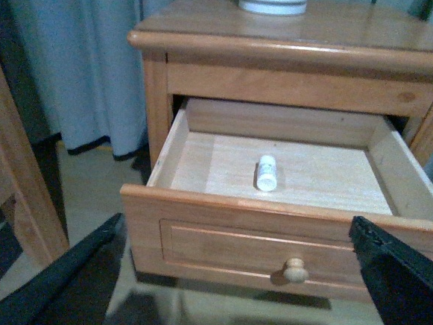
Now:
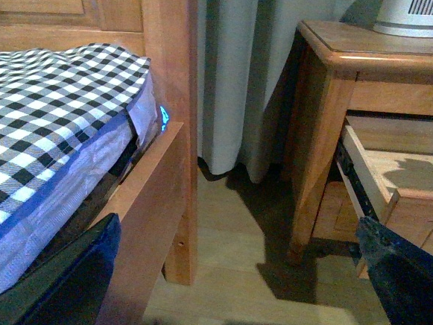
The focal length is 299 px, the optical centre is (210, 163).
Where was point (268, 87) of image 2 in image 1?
hidden
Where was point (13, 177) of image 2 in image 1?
out of view
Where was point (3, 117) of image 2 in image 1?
out of view
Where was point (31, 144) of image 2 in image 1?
out of view
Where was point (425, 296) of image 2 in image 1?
on the gripper
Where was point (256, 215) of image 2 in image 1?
hidden
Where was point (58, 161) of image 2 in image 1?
out of view
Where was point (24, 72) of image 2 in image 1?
out of view
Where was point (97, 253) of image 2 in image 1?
on the gripper
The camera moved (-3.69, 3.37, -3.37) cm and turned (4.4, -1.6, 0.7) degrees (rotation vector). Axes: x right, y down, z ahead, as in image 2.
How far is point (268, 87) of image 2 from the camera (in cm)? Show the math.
Same point in image 1: hidden, so can't triangulate
Depth by eye ≈ 77.9 cm
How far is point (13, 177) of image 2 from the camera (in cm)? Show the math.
Same point in image 1: out of view, so can't triangulate
Depth by eye ≈ 17.5 cm
